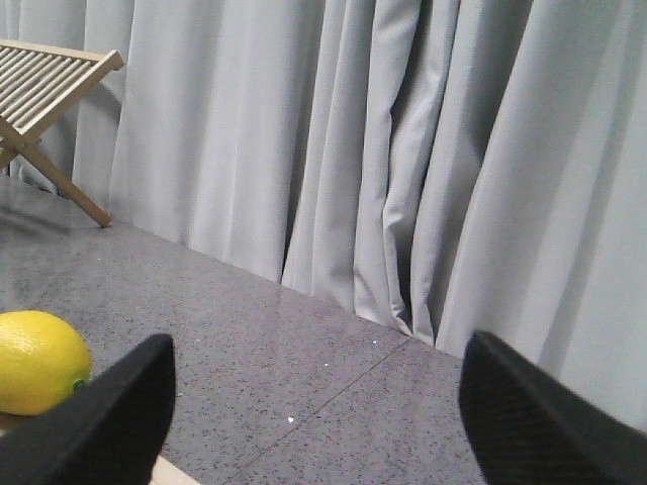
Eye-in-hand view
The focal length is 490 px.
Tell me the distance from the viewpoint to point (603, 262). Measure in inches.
19.9
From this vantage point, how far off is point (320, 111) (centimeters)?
60.4
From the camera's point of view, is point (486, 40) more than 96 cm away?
nope
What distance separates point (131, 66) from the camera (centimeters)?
77.4
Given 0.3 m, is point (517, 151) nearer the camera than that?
nope
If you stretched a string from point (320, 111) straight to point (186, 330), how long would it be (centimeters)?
29.9
